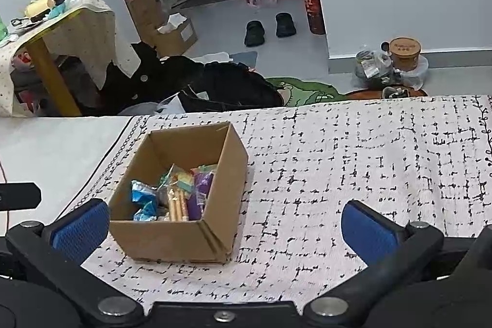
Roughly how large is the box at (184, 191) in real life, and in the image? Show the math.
Real size ≈ 19.0 cm
Endpoints: (115, 189), (242, 193)
Size in the image = √((242 - 115)² + (193 - 189)²) = 127 px
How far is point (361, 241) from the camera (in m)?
0.111
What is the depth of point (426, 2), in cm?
129.0
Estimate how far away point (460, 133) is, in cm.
48.6
